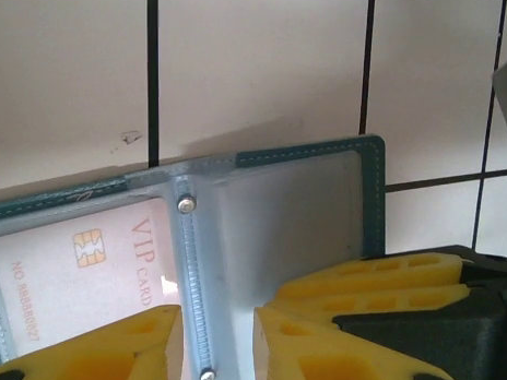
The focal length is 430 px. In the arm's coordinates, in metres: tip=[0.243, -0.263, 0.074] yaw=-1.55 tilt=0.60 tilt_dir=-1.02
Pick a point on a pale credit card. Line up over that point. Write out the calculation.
Pale credit card: at (77, 275)
Going straight down, the gripper lands at: (128, 246)
Gap right in the image ≈ -0.017 m
Gap up in the image ≈ -0.008 m
Image right, in the arm's axes = (cos(yaw), sin(yaw)) = (cos(-1.55), sin(-1.55)) = (0.021, -1.000)
Image up, in the arm's axes = (-sin(yaw), cos(yaw)) = (1.000, 0.021)
Move = gap right × image right + gap up × image up = -0.017 × (0.021, -1.000) + (-0.008) × (1.000, 0.021) = (-0.008, 0.017) m
New position = tip + move = (0.243, -0.263) + (-0.008, 0.017) = (0.235, -0.246) m
Length of the move = √((-0.008)² + 0.017²) = 0.019 m
Lined up before moving (within 0.02 m)? 0.019 < 0.02, so yes
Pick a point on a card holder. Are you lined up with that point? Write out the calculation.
Card holder: at (254, 221)
Going straight down, the gripper lands at: (128, 246)
Gap right in the image ≈ 0.039 m
Gap up in the image ≈ 0.007 m
Image right, in the arm's axes = (cos(yaw), sin(yaw)) = (cos(-1.55), sin(-1.55)) = (0.021, -1.000)
Image up, in the arm's axes = (-sin(yaw), cos(yaw)) = (1.000, 0.021)
Move = gap right × image right + gap up × image up = 0.039 × (0.021, -1.000) + 0.007 × (1.000, 0.021) = (0.008, -0.039) m
New position = tip + move = (0.243, -0.263) + (0.008, -0.039) = (0.251, -0.302) m
Length of the move = √(0.008² + (-0.039)²) = 0.040 m
Lined up (within 0.02 m)? 0.040 ≥ 0.02, so no
